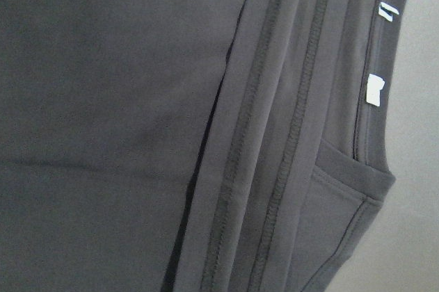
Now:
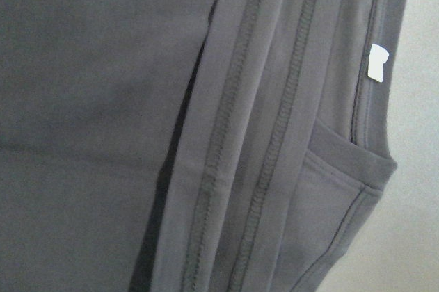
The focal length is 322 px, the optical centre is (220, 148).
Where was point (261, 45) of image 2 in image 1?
[273, 78]
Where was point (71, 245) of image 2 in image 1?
[120, 245]
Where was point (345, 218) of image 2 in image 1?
[350, 225]
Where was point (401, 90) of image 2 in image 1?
[397, 112]
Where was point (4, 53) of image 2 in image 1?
[71, 92]
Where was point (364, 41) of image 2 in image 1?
[362, 71]
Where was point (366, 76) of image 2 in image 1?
[365, 101]
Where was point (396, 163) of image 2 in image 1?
[394, 177]
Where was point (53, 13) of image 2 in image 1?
[108, 60]
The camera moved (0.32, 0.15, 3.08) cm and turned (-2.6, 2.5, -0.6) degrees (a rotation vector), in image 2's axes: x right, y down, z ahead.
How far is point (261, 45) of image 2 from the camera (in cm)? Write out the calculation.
Same point in image 1: (273, 78)
Lens distortion: small
With the camera's turn undone = (273, 78) rotated by (2.6, -2.5, 0.6) degrees = (260, 64)
Shift in y = 64 - 45 = 19 px
Pixels from centre = 64 - 148 = -84 px
Depth = (focal length * move down - pixels from centre * move ahead) / shift = (322 * 0.15 - (-84) * 3.08) / 19 = (48.3 - (-258.72)) / 19 = 307.02 / 19 = 16.2 cm
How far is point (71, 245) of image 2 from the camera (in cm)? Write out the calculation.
Same point in image 1: (120, 245)
Lens distortion: small
With the camera's turn undone = (120, 245) rotated by (2.6, -2.5, 0.6) degrees = (105, 229)
Shift in x = 105 - 71 = 34 px
Pixels from centre = 105 - 220 = -115 px
Depth = (focal length * move right - pixels from centre * move ahead) / shift = (322 * 0.32 - (-115) * 3.08) / 34 = (103.04 - (-354.2)) / 34 = 457.24 / 34 = 13.4 cm
